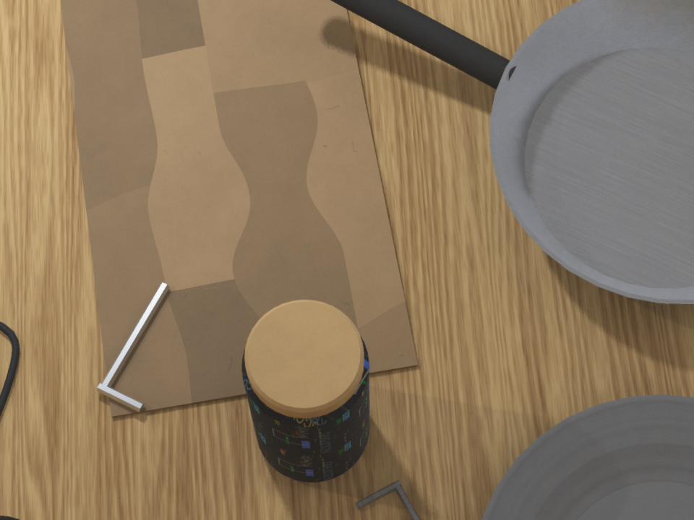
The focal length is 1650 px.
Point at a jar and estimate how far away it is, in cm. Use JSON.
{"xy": [308, 390], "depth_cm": 92.8}
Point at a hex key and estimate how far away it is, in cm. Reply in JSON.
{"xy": [126, 351], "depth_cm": 109.0}
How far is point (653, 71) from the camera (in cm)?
117.0
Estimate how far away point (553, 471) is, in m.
1.048
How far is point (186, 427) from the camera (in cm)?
107.9
